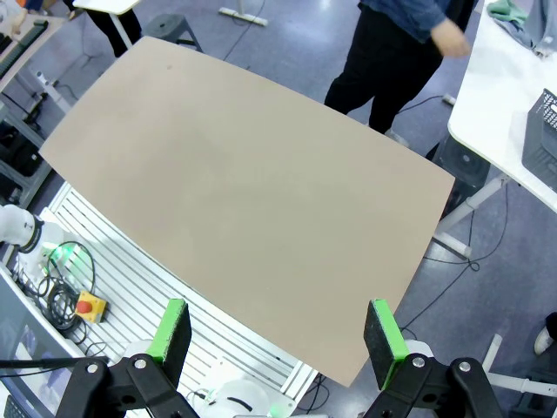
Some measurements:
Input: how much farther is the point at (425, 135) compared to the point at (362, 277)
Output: About 1141 millimetres.
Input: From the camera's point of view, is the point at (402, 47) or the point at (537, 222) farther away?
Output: The point at (537, 222).
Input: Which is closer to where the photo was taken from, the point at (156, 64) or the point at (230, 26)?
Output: The point at (156, 64).
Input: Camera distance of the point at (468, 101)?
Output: About 852 millimetres.
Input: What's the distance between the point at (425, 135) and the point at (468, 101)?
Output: About 1040 millimetres.
